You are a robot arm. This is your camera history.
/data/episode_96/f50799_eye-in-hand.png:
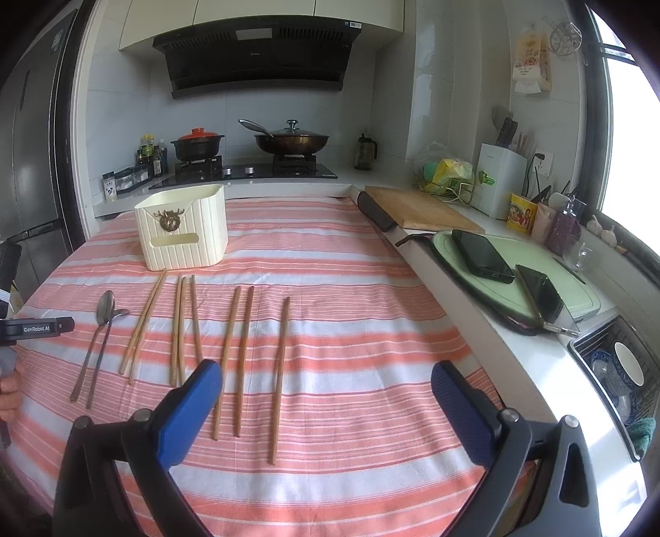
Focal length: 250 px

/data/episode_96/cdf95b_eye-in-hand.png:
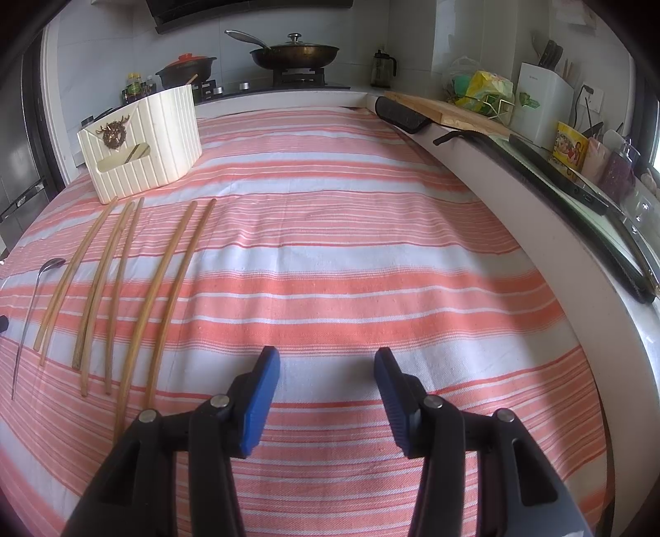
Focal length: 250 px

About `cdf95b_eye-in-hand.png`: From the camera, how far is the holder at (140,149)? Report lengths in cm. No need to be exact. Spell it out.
twenty-two centimetres

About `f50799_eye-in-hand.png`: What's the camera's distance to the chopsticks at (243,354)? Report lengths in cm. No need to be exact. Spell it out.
twenty-seven centimetres

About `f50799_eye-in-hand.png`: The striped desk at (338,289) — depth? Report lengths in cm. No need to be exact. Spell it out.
thirty-nine centimetres

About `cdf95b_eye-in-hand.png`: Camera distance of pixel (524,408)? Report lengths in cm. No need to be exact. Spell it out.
ten centimetres

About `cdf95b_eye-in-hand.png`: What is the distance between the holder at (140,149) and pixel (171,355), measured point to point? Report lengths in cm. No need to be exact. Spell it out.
twenty-seven centimetres

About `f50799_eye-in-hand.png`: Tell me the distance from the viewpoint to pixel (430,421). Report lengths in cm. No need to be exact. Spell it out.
twenty-one centimetres

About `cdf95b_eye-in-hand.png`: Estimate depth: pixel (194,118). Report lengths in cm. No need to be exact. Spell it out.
twenty-eight centimetres

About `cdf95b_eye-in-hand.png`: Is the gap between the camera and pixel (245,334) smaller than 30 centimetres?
yes

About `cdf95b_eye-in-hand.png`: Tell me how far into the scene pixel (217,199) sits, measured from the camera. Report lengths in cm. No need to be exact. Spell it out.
twenty-three centimetres

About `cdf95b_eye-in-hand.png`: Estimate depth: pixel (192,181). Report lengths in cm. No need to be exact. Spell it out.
twenty-six centimetres

